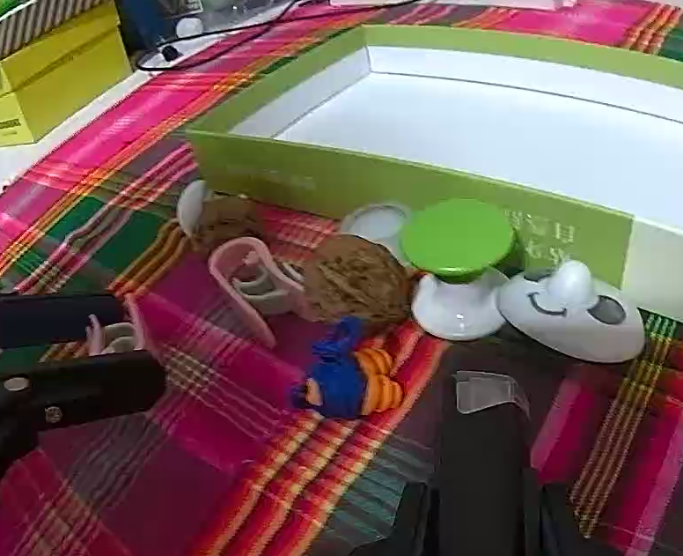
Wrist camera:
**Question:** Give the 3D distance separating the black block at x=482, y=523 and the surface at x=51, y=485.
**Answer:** 150 millimeters

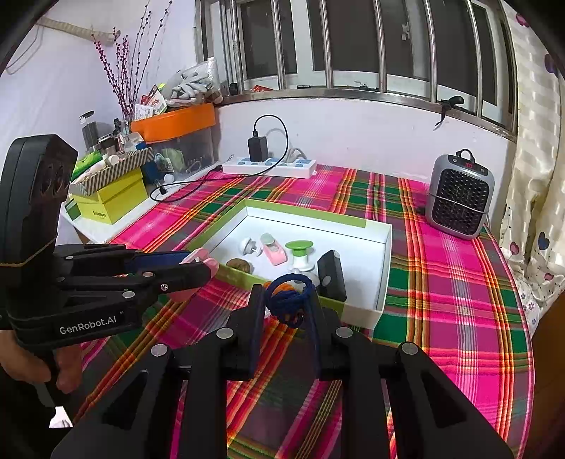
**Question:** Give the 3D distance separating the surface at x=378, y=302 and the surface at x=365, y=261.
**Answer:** 75 millimeters

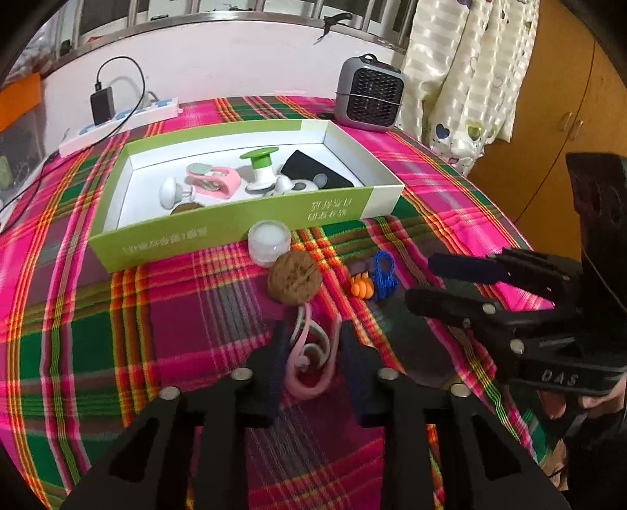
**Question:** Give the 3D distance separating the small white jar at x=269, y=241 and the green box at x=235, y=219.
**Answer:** 26 millimeters

